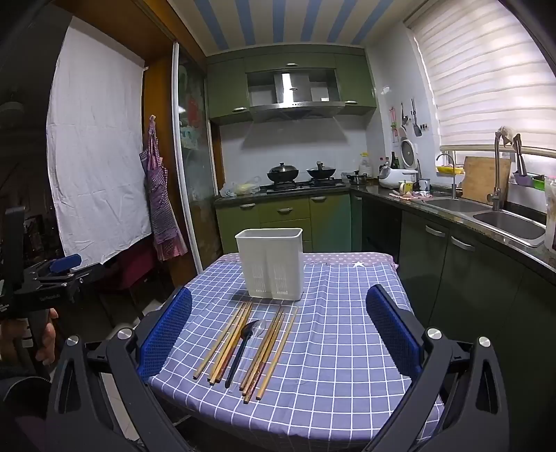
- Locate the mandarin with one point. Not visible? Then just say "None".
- None
- Of the spot at <144, 307> and the spot at <359, 342>, which one is farther from the camera?
- The spot at <144, 307>, it's more distant.
- What's the depth to the steel range hood? In centimetres, please. Not visible? Then just say "None".
- About 189 cm from the camera.
- What's the spatial distance between the spot at <354, 104> and the spot at <271, 272>? In centimetres, please.
- That's roughly 208 cm.
- For this image, determine the depth of the white plastic utensil holder. In centimetres, please. Not visible? Then just say "None".
- About 46 cm.
